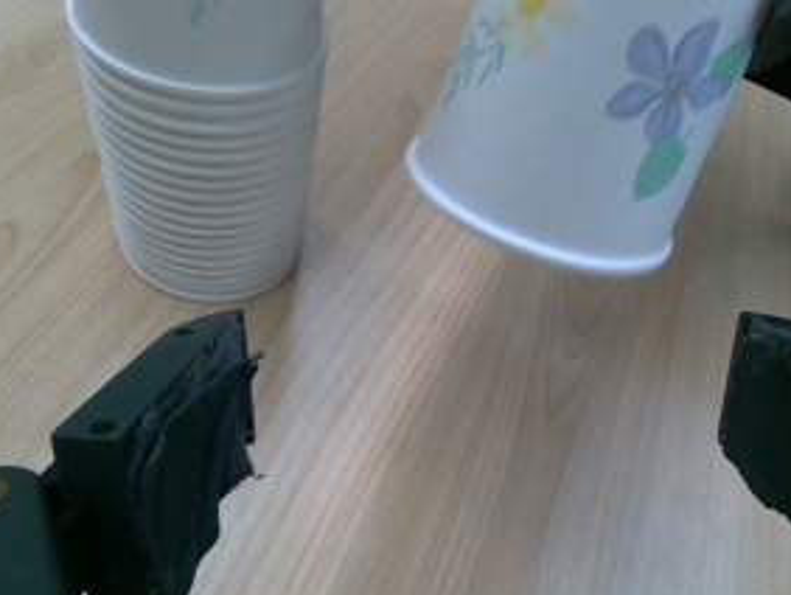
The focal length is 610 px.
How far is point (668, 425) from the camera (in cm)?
25.3
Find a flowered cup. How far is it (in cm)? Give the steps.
Pixel: (556, 152)
Endpoints: (457, 51), (706, 152)
Apparent size = √((706 − 457)² + (152 − 51)²) = 269 px
Physical size ≈ 5.6 cm
Distance from the camera = focal length × physical size / apparent size = 610 × 5.6 / 269 = 12.7 cm
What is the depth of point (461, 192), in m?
0.131
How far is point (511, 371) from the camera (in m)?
0.249
